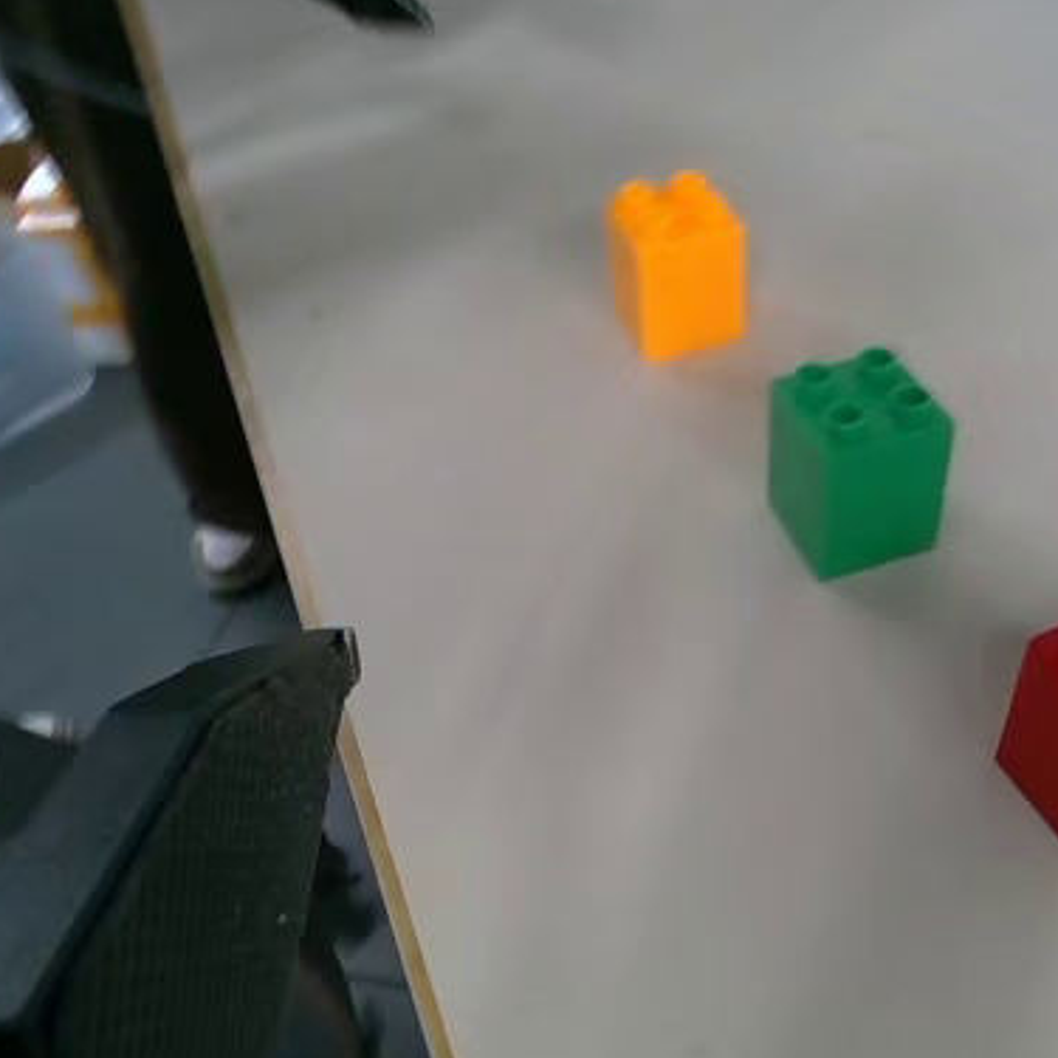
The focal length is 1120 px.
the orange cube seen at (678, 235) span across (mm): 40
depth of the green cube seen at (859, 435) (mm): 243
